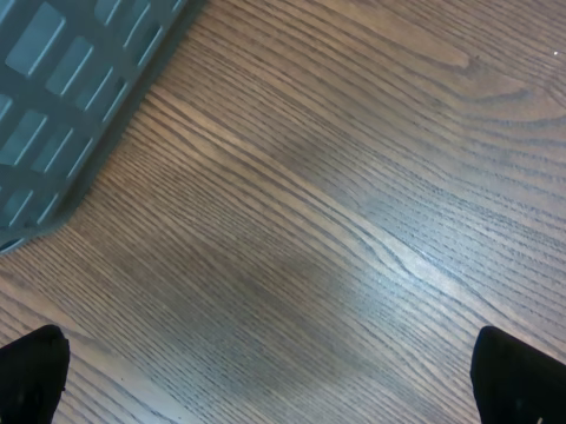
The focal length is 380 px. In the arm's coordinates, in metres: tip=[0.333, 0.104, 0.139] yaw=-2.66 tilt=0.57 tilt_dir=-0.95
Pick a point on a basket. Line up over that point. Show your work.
Basket: at (21, 75)
Spot straight below the gripper: (284, 291)
Error right in the picture ≈ -0.093 m
Error up in the picture ≈ 0.088 m
Picture right, in the arm's axes = (cos(yaw), sin(yaw)) = (cos(-2.66), sin(-2.66)) = (-0.886, -0.463)
Picture up, in the arm's axes = (-sin(yaw), cos(yaw)) = (0.463, -0.886)
Move = error right × picture right + error up × picture up = -0.093 × (-0.886, -0.463) + 0.088 × (0.463, -0.886) = (0.123, -0.035) m
New position = tip + move = (0.333, 0.104) + (0.123, -0.035) = (0.456, 0.069) m
Length of the move = √(0.123² + (-0.035)²) = 0.128 m
Lined up before moving (within 0.02 m)? 0.128 ≥ 0.02, so no
